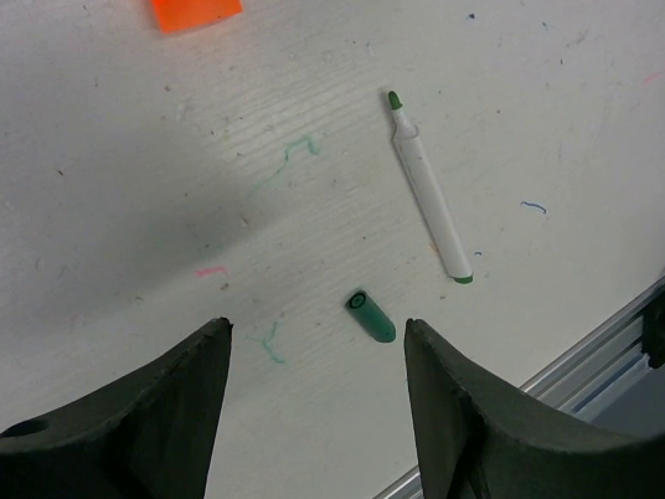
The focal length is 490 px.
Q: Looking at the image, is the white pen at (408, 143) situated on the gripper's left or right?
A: right
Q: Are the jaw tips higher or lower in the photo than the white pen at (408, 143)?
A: lower
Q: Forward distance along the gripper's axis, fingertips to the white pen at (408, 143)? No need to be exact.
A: 9 cm
